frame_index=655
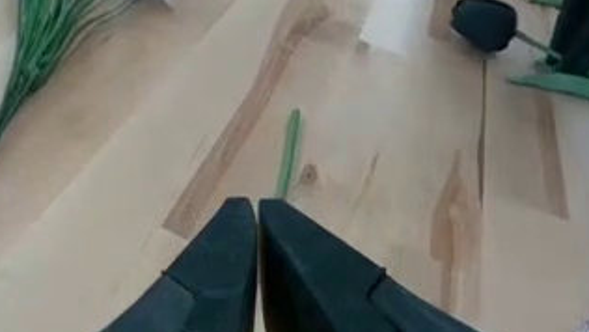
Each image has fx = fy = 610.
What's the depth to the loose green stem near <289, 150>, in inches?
Its depth is about 12.1 inches.
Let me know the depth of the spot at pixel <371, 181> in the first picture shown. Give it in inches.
Looks like 12.1 inches.
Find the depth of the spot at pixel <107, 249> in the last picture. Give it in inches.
It's 9.1 inches away.
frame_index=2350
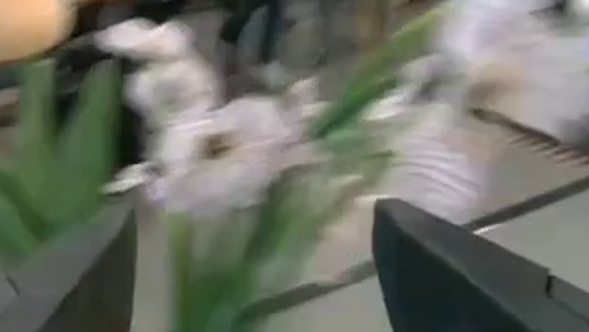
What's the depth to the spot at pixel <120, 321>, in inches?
It's roughly 3.6 inches from the lens.
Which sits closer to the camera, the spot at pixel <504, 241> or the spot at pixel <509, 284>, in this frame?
The nearer one is the spot at pixel <509, 284>.
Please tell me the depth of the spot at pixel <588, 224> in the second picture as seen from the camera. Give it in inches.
Maybe 91.7 inches.
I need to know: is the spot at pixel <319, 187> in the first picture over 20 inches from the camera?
No
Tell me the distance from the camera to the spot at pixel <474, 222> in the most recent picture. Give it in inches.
Its depth is about 93.0 inches.
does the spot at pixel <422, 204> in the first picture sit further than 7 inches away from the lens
Yes
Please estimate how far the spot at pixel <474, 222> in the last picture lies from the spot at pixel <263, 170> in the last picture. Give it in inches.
~89.7 inches
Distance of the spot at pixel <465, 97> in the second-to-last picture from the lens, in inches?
I'd estimate 15.6 inches.
